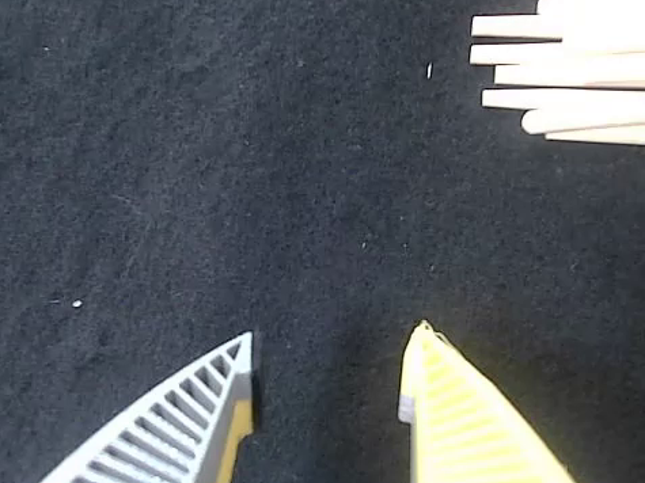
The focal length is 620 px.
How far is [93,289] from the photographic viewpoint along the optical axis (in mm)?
164

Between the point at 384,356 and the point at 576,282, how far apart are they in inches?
1.88

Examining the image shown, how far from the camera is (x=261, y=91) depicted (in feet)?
0.566

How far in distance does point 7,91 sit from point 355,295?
0.402ft

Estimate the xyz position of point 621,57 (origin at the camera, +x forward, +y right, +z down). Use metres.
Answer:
(0.156, 0.072, -0.045)

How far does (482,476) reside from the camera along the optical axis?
0.086 m

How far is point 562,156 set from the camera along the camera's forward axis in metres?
0.157

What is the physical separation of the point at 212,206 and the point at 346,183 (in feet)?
0.120

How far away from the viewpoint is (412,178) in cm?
16.0

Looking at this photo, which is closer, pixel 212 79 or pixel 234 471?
pixel 234 471

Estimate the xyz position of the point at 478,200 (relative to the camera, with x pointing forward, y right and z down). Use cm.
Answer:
(15.7, 3.9, -1.0)

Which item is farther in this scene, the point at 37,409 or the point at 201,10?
the point at 201,10

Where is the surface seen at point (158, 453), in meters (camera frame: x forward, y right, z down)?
(0.095, -0.026, 0.033)

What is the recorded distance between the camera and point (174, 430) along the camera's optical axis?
10.0cm

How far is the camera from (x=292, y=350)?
0.153 metres

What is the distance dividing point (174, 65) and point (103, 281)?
0.214 ft

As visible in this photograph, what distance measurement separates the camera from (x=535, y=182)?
0.511 ft

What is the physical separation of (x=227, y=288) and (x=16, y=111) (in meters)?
0.087

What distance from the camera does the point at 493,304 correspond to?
150 mm

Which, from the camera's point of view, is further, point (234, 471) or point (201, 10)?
point (201, 10)

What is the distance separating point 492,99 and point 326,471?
3.99 inches
